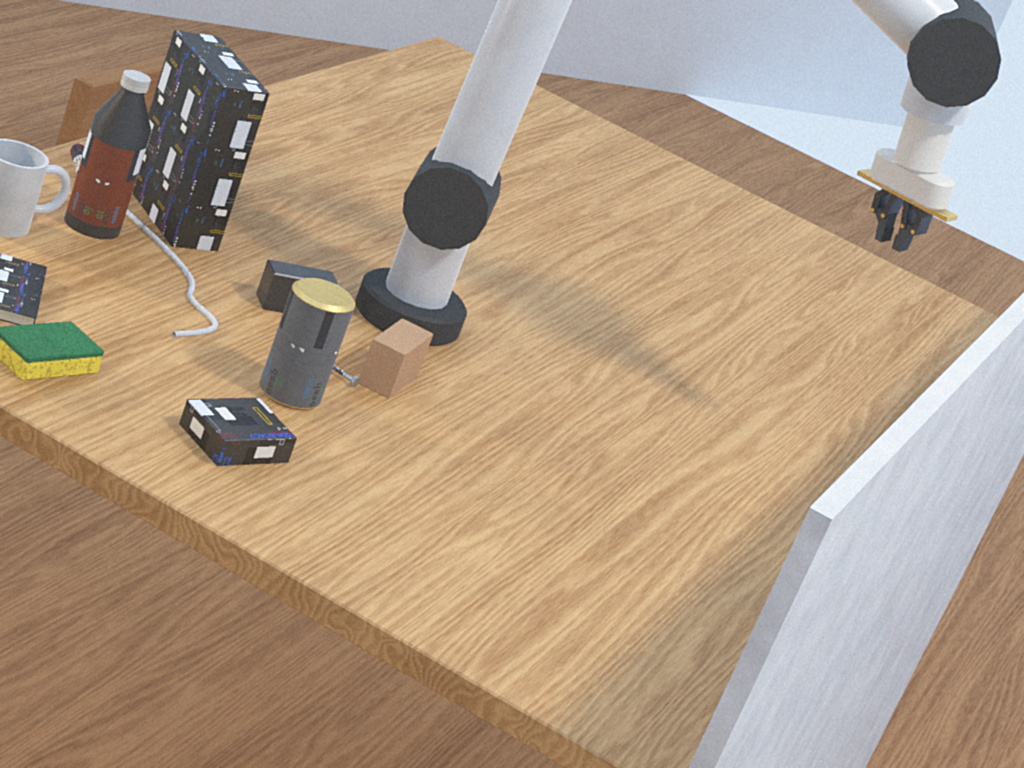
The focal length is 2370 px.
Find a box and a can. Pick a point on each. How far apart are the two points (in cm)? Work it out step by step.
Box: at (237, 431), depth ≈ 225.6 cm
Can: at (306, 343), depth ≈ 236.7 cm
Gap across the image ≈ 10.2 cm
Depth gap = 236.7 − 225.6 = 11.1 cm
Straight-line distance = √(gap across the image² + depth gap²) = √(10.2² + 11.1²) = 15.1 cm
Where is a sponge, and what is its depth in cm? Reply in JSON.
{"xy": [48, 350], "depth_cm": 227.5}
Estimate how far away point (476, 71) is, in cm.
255.1
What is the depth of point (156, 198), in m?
2.686
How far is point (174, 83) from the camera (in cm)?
266.5
